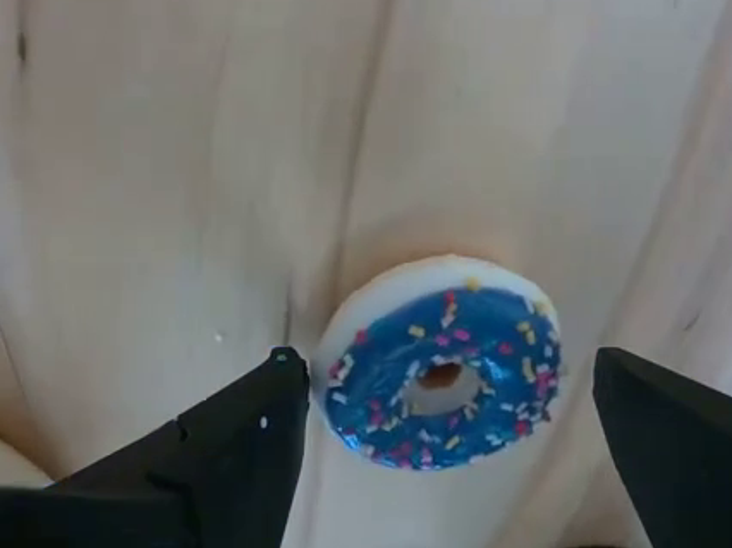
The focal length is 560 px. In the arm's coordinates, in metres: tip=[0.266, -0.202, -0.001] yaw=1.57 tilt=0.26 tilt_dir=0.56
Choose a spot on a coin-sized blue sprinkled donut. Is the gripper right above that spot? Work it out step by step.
Coin-sized blue sprinkled donut: at (494, 389)
Where the gripper would land: (453, 367)
Gap right in the image: about 0.006 m
Gap up in the image: about 0.001 m
Image right, in the arm's axes = (cos(yaw), sin(yaw)) = (cos(1.57), sin(1.57)) = (0.001, 1.000)
Image up, in the arm's axes = (-sin(yaw), cos(yaw)) = (-1.000, 0.001)
Move = gap right * image right + gap up * image up = 0.006 * (0.001, 1.000) + 0.001 * (-1.000, 0.001) = (-0.001, 0.006) m
Target = tip + move = (0.266, -0.202) + (-0.001, 0.006) = (0.265, -0.196) m
Length of the move = sqrt((-0.001)^2 + 0.006^2) = 0.006 m
Lined up (within 0.02 m)? 0.006 < 0.02, so yes
